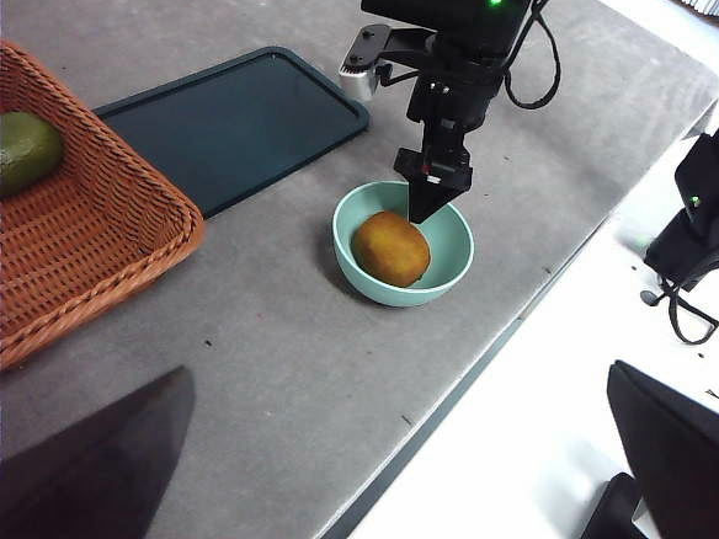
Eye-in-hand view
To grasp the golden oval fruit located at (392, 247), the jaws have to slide left.
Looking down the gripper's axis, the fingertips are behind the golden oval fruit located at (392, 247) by 32.3 cm.
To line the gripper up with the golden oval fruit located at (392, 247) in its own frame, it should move 1.0 cm left and 9.2 cm down.
